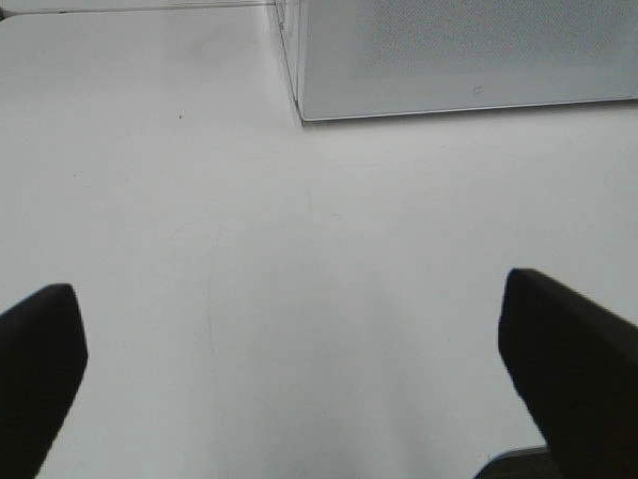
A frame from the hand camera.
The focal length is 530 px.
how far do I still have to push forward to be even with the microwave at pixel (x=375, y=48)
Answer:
38.6 cm
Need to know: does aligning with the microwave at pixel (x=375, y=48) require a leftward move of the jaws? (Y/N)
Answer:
N
